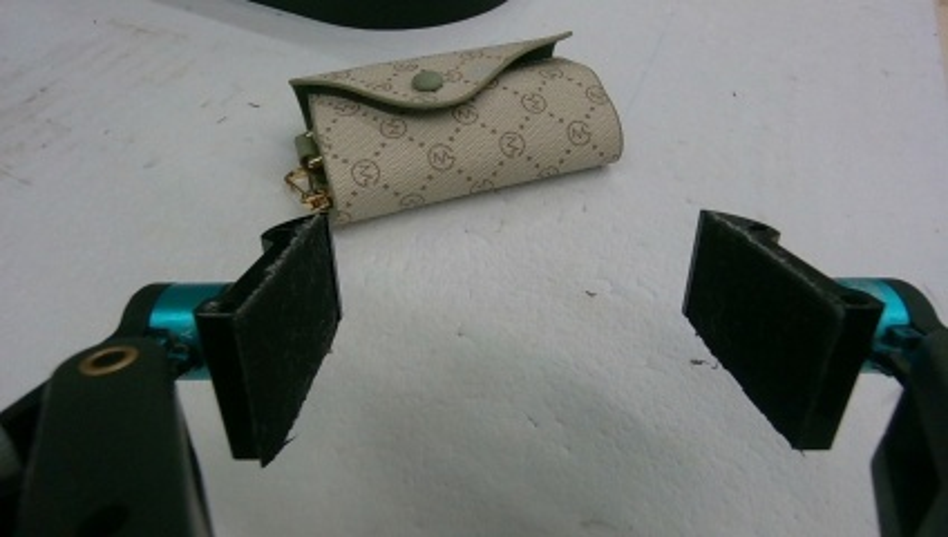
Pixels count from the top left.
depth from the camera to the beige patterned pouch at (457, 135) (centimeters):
15.6
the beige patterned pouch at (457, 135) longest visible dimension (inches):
4.2
